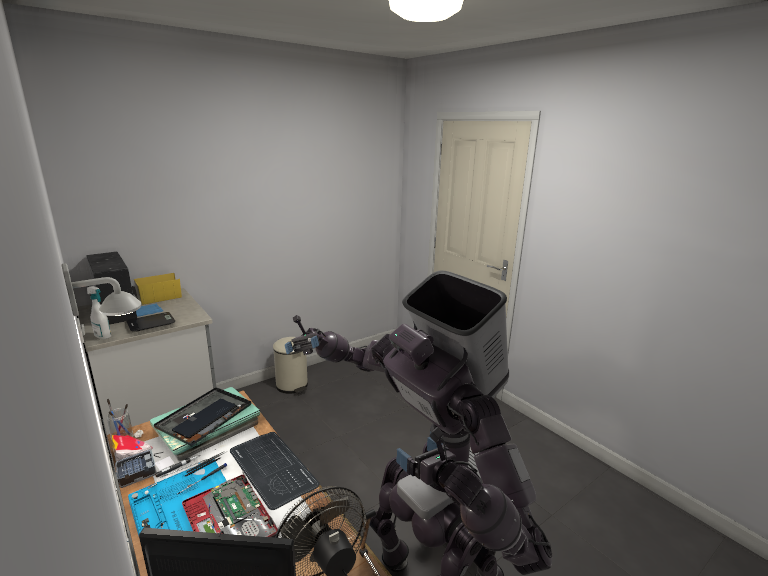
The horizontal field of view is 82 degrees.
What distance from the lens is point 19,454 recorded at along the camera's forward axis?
67 mm

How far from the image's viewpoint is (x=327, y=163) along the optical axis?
10.962ft

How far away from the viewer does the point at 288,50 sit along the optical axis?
2931 millimetres

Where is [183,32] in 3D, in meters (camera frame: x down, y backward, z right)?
(-1.481, -2.550, -1.162)

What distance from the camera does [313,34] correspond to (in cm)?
264.8

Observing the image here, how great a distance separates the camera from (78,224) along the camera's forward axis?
2.51m

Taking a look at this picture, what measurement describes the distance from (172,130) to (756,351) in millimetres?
3305

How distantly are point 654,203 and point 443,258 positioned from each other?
1623 mm

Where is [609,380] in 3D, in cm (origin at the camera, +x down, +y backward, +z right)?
(55.3, -263.1, 134.9)

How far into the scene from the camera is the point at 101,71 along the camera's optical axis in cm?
237.8

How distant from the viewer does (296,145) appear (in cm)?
315.4

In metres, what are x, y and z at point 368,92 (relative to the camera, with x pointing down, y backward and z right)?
(-1.501, -3.376, -0.119)

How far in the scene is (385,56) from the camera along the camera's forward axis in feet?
11.07

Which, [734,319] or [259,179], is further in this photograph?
[259,179]

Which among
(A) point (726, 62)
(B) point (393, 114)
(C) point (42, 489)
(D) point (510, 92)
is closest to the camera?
(C) point (42, 489)

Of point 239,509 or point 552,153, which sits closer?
point 239,509

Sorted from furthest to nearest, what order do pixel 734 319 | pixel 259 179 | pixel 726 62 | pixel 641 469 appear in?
pixel 259 179 > pixel 641 469 > pixel 734 319 > pixel 726 62

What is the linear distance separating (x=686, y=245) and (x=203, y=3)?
2.57 m

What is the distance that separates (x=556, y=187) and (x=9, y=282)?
2.87m

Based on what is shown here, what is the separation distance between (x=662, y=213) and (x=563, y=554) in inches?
69.41

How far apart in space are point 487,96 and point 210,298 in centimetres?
235.3

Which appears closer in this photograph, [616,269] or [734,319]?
[734,319]

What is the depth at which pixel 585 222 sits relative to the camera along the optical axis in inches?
101.01
